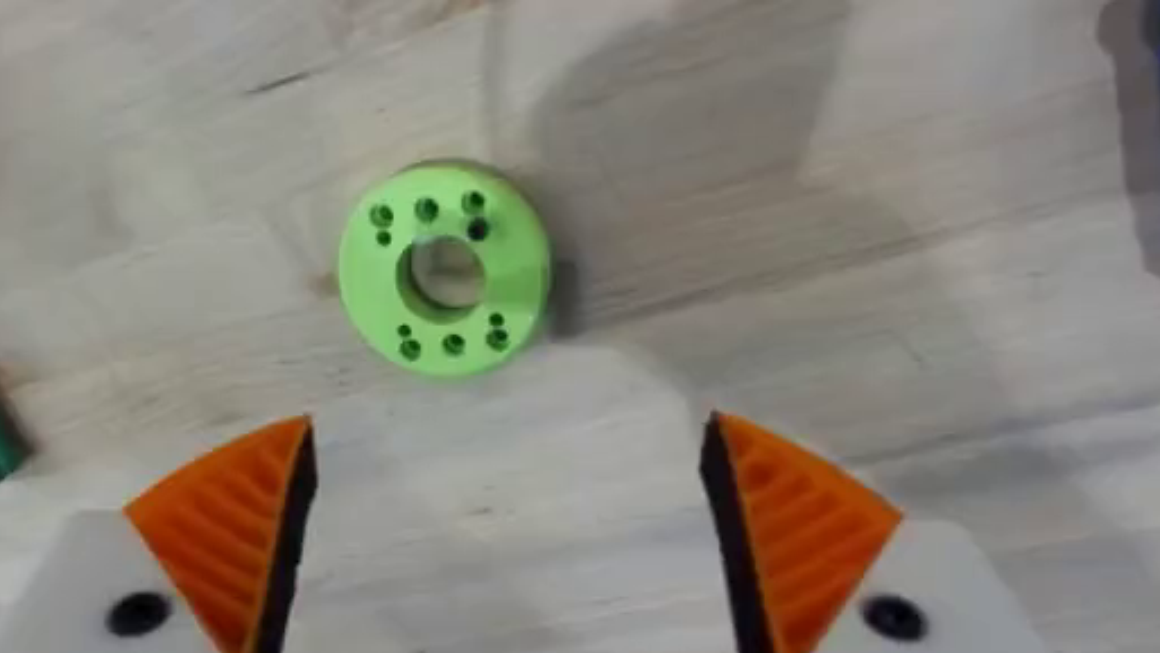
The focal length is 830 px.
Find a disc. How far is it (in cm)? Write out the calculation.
Location: (383, 283)
Endpoints: (444, 166), (444, 376)
Size in pixels = 376 - 166 = 210 px
Actual size: about 8.7 cm
Distance from the camera = focal length * actual size / size in pixels = 830 * 8.7 / 210 = 34.4 cm
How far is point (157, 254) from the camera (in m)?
0.377
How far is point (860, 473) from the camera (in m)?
0.366
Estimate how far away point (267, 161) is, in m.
0.352
